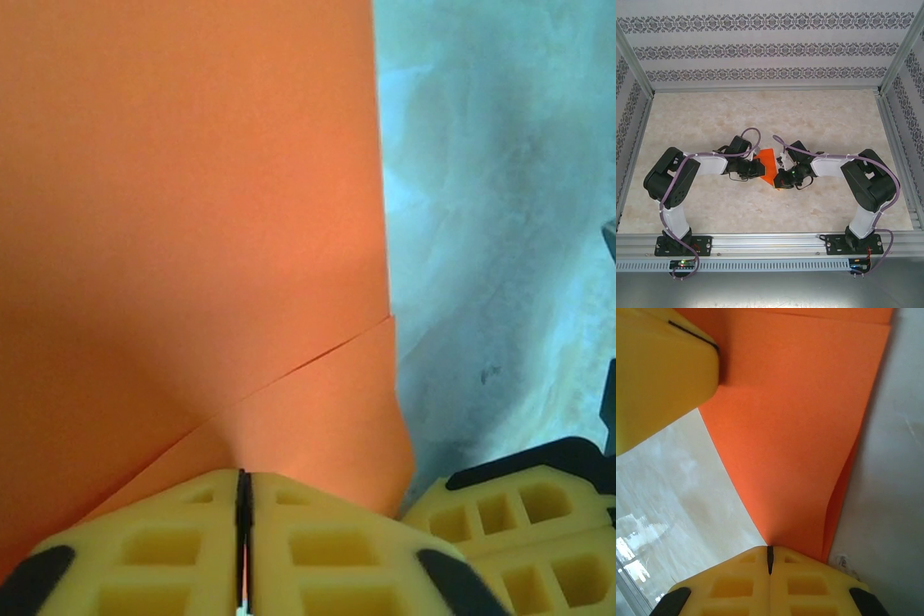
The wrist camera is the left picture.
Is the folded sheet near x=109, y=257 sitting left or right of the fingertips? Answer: left
